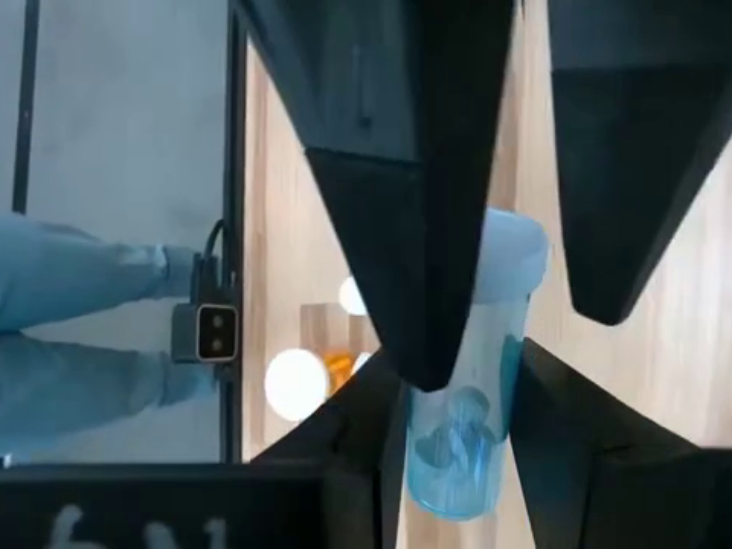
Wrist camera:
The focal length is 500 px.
Q: What distance separates the grey floor seen at (122, 124) from pixel (514, 491)?
A) 487.0 inches
B) 251.2 inches
C) 66.8 inches
D) 129.6 inches
A: C) 66.8 inches
Q: The small black box seen at (215, 331) or the grey floor seen at (122, 124), which one's closer?
A) the small black box
B) the grey floor
A: A) the small black box
Q: closer to camera: pixel (215, 83) or pixel (471, 244)?
A) pixel (215, 83)
B) pixel (471, 244)
A: B) pixel (471, 244)
